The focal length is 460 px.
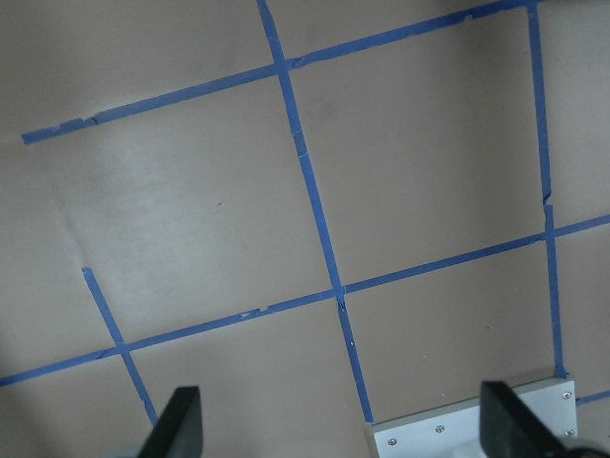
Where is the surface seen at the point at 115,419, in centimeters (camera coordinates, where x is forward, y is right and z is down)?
(53.4, -22.1, 22.2)

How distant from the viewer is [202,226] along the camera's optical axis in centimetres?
46.2

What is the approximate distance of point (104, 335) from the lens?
49.6 centimetres

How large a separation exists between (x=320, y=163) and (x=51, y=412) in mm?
416

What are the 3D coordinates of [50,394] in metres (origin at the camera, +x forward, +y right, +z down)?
(0.515, -0.286, 0.186)

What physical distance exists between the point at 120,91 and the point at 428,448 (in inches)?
20.86

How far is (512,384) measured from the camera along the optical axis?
558 mm

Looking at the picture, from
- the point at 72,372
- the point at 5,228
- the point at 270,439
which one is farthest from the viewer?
the point at 270,439

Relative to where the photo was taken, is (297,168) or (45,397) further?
(45,397)

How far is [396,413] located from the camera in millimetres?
560

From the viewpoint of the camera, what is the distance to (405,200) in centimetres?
47.0

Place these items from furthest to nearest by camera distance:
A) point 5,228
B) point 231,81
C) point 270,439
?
point 270,439
point 5,228
point 231,81

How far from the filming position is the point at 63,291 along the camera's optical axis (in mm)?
475

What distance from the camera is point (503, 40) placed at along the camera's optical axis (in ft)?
1.39

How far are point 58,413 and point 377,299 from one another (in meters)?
0.39

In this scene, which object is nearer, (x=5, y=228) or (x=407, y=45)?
(x=407, y=45)

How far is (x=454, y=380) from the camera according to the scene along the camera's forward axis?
550 millimetres

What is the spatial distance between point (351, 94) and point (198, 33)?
0.483ft

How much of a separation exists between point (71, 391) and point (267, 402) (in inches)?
8.70

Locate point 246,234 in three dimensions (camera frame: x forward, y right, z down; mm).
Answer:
(469, -60, 6)

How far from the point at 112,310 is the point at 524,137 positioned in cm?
45.9

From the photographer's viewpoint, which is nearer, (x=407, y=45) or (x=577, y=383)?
(x=407, y=45)

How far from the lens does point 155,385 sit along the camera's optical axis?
52.2cm
